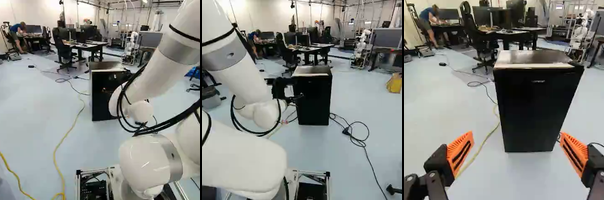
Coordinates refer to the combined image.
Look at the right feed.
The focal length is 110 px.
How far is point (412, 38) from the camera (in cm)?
434.4
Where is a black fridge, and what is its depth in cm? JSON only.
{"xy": [531, 111], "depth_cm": 72.0}
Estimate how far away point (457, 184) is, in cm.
84.2
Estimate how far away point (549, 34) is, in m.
5.066
